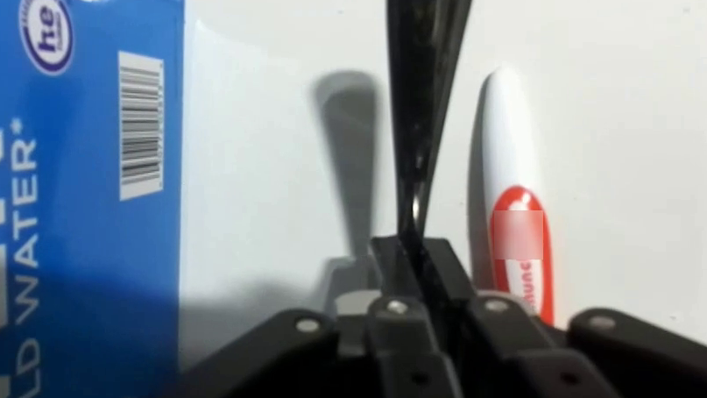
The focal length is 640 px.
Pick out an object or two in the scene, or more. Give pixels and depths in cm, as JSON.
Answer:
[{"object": "slim red-and-white plastic spoon", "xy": [519, 202], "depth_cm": 18.7}]

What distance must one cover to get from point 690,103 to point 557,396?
0.128m

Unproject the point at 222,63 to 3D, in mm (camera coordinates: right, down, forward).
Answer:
(-43, -44, 208)

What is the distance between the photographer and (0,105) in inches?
4.83

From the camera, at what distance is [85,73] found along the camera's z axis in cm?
15.2

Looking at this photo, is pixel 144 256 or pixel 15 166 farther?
pixel 144 256

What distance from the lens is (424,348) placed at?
10.8 centimetres

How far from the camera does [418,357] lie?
4.07 inches

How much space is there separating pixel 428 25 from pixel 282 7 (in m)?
0.070

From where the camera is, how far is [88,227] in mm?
157

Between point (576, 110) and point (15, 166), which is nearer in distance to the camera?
point (15, 166)

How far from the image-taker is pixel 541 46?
194 millimetres

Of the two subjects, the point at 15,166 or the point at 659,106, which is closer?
the point at 15,166

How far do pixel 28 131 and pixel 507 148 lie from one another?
0.128 meters

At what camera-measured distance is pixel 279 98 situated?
8.12 inches

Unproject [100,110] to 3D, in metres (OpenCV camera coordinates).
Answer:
(-0.065, -0.023, 0.160)

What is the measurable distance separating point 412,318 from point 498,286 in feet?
0.244

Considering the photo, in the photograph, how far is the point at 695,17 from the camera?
0.189 metres
